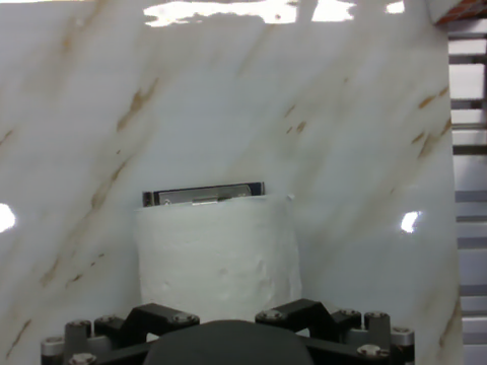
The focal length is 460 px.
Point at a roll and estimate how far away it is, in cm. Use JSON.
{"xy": [217, 248], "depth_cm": 27.9}
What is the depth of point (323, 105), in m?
0.40
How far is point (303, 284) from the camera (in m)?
0.39
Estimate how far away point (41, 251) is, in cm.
39.5
